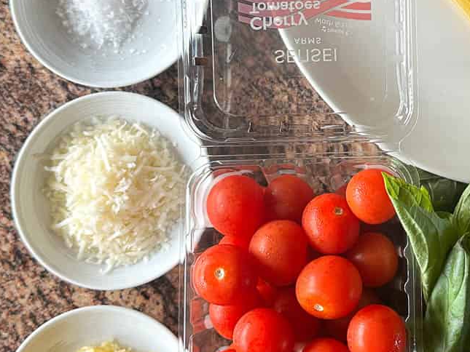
From the lens, the clear plastic clamshell container is about 56.9 centimeters away.
From the grated parmesan cheese at pixel (x=114, y=190) to the clear plastic clamshell container at pixel (x=294, y=81) it is 10.6 centimeters.
The depth of the grated parmesan cheese at pixel (x=114, y=190) is 57.0 centimeters.
The depth of the spot at pixel (x=238, y=336) is 51.0 centimeters.
From the viewpoint of this photo, the spot at pixel (x=35, y=106) is 60.9 centimeters away.
The spot at pixel (x=326, y=30) lies at roughly 55.1 centimeters from the camera.
